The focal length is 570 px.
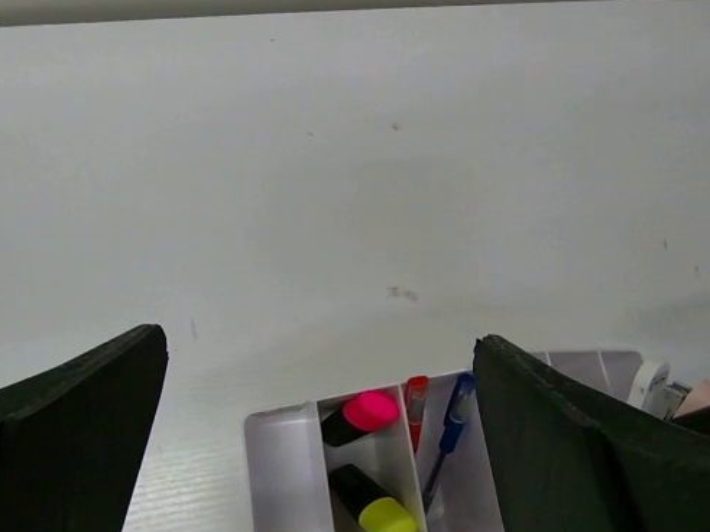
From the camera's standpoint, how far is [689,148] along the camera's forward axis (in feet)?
1.920

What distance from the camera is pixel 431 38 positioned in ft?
1.940

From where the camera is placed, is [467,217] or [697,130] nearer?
[467,217]

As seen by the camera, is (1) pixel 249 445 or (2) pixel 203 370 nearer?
(1) pixel 249 445

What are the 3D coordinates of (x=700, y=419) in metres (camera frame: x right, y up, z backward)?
(0.166, -0.074, -0.274)

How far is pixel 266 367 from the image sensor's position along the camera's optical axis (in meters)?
0.447

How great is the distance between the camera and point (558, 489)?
0.092 m

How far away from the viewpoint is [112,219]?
47.3cm

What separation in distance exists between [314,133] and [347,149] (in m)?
0.034

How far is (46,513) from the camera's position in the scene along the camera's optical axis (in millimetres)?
89

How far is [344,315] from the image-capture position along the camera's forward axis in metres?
0.471

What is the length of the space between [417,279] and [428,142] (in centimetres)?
14.0

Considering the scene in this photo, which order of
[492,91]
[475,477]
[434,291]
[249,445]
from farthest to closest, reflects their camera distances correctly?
[492,91]
[434,291]
[249,445]
[475,477]

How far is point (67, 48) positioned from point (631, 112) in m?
0.561

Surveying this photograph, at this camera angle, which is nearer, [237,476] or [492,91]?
[237,476]

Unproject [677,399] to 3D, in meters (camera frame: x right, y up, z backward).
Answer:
(0.175, -0.073, -0.309)

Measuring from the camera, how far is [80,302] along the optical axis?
1.457ft

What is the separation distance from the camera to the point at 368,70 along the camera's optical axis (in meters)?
0.566

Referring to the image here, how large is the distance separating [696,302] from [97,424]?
0.549m

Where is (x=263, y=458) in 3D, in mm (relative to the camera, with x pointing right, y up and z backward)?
(-68, -144, -418)

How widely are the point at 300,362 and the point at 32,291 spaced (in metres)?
0.221

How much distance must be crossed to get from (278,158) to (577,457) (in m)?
0.461

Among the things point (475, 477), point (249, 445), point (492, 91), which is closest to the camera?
point (475, 477)
